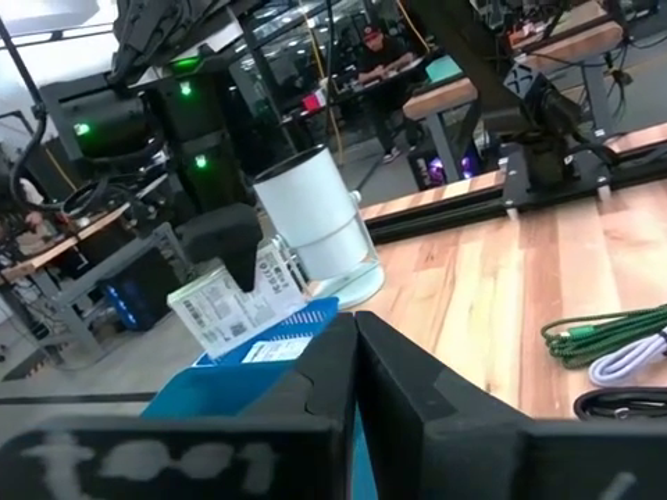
Prompt: Along the viewing direction, how far away is the spot at pixel (74, 374)?
Response: About 303.7 cm from the camera.

Prompt: is the spot at pixel (381, 360) more distant from the lens than the spot at pixel (173, 392)
True or false?
Response: False

Prompt: Along the viewing direction, how far away is the spot at pixel (632, 300)?
Response: It's about 38.4 cm away.

Prompt: The spot at pixel (381, 360) and the spot at pixel (168, 278): distance?
Response: Roughly 351.3 cm in a straight line.

Prompt: Give me the depth of the spot at pixel (168, 278).
Response: 335.5 cm from the camera.

Prompt: What distance is the spot at pixel (655, 293) from the camera at?
Response: Somewhere near 38.2 cm.

